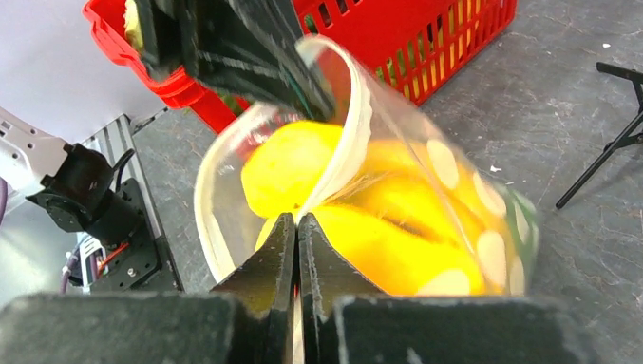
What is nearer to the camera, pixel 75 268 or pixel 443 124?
pixel 443 124

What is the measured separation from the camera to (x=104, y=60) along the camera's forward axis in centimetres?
71.1

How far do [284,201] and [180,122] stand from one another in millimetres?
532

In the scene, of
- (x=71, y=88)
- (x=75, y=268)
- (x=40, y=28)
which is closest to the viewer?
(x=75, y=268)

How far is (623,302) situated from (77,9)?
801mm

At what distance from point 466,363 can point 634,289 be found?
376mm

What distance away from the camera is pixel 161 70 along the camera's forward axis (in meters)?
0.216

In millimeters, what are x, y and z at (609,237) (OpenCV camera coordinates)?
(239, 46, 351)

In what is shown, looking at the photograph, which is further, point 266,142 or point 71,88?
point 71,88

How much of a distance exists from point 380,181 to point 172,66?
12.9 centimetres

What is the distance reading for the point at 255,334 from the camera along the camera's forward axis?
4.4 centimetres

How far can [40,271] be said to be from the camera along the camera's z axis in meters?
0.591

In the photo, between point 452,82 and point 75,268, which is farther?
point 75,268

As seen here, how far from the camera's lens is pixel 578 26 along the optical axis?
0.498 m

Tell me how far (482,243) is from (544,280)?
0.169m

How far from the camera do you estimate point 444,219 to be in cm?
20.7

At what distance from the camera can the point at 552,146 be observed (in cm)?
41.8

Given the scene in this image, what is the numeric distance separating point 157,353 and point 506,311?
28 mm

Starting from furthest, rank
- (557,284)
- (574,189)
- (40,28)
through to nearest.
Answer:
(40,28) → (574,189) → (557,284)

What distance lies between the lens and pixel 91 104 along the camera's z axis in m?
0.744

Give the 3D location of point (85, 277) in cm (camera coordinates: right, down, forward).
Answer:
(-32.7, 13.1, 55.0)

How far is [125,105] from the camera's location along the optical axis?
2.551 ft

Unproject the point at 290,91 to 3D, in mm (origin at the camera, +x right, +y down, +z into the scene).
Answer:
(-18, -50, 225)
